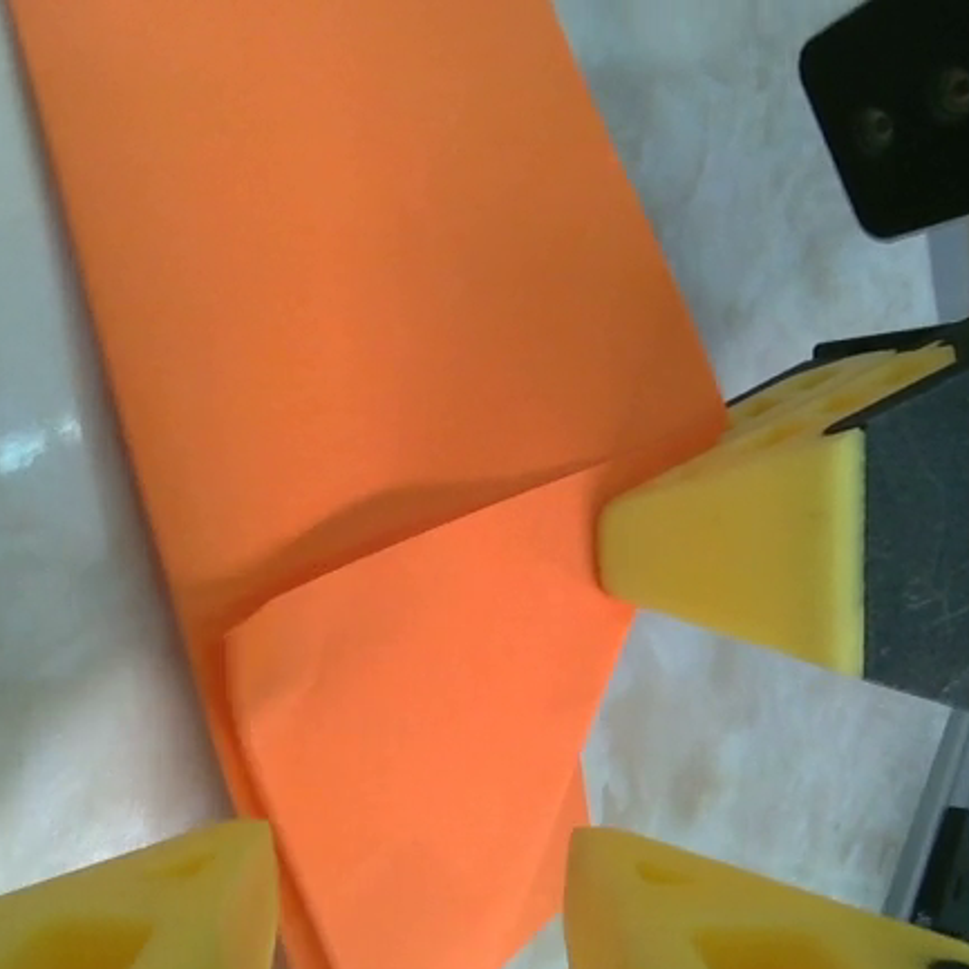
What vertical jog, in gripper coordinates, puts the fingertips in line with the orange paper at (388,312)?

0.045m up.

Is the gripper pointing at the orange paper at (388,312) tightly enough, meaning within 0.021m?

No.

